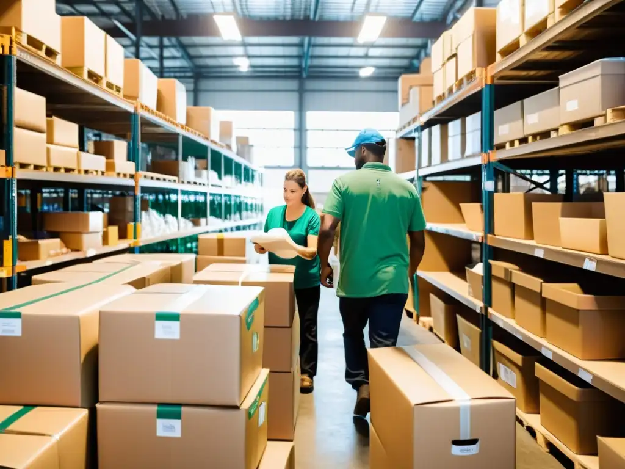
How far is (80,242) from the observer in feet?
13.7

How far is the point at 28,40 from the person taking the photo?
345 centimetres

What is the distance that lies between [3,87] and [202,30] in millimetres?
9735

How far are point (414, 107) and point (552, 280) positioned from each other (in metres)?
3.59

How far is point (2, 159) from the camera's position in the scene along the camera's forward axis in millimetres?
3080

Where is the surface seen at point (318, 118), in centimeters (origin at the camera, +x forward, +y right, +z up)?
(1889, 22, 446)

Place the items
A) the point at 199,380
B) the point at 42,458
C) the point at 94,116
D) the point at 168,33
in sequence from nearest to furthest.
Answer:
the point at 42,458
the point at 199,380
the point at 94,116
the point at 168,33

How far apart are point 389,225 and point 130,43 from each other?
13.3 m

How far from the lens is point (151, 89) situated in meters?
5.84

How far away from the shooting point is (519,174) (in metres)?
4.09

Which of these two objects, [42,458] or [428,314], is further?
[428,314]

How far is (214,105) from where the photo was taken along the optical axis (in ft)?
61.7

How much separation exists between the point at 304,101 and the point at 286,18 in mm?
4963

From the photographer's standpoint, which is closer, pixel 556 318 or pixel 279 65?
pixel 556 318

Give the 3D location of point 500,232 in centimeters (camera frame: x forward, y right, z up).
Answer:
(394, 150, 2)

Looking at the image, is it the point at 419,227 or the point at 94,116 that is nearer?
the point at 419,227

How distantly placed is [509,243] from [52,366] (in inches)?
122

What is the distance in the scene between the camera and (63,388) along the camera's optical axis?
1.77 metres

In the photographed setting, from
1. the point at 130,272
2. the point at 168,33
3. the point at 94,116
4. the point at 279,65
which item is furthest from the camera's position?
the point at 279,65

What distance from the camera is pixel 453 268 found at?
241 inches

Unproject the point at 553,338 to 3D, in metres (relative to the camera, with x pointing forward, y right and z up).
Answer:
(3.08, 1.51, -0.65)

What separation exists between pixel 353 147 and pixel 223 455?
7.42ft

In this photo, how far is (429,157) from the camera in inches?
239
